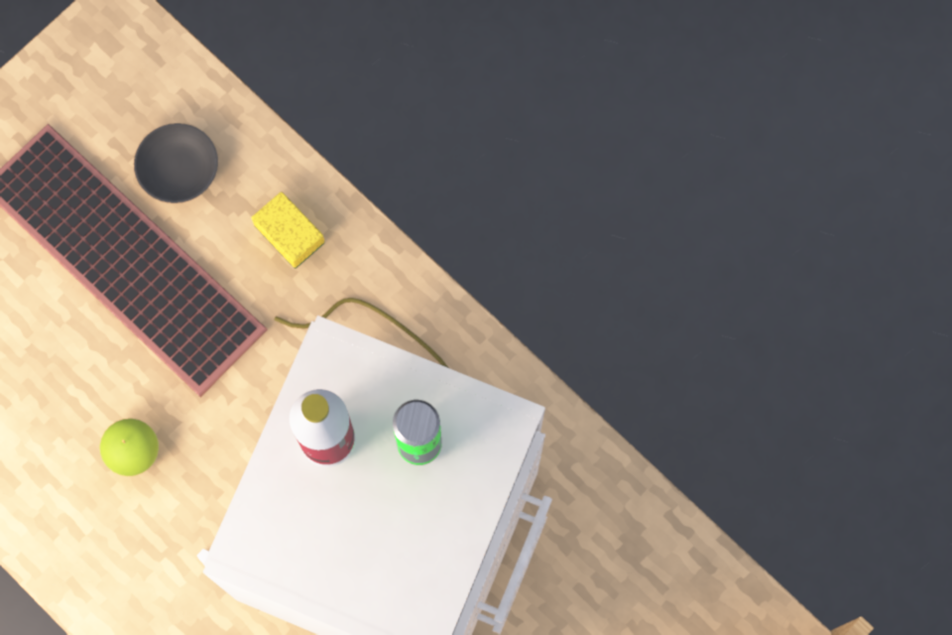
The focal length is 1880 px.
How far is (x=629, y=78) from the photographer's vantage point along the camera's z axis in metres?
3.620

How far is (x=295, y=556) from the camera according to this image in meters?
2.186

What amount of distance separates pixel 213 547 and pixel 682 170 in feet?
5.400

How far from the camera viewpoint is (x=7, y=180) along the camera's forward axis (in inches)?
103.10

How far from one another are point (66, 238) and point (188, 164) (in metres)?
0.198

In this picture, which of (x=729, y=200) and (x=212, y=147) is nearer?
(x=212, y=147)

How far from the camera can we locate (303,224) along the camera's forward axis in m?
2.581

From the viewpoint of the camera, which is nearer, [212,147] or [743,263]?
[212,147]

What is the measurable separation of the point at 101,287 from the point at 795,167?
152.1cm

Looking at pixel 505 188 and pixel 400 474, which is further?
pixel 505 188

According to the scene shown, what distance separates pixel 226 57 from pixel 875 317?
4.366 ft

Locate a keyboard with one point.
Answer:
(126, 261)

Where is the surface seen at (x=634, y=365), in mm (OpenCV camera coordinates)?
(293, 89, 3481)

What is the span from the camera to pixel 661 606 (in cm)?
249.2

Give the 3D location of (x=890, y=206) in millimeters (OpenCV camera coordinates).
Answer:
(784, -209, 3557)

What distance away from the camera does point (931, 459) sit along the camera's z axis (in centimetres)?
343.8

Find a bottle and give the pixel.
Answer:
[322,428]

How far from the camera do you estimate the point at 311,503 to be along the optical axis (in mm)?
2201

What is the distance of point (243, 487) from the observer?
2.206 meters
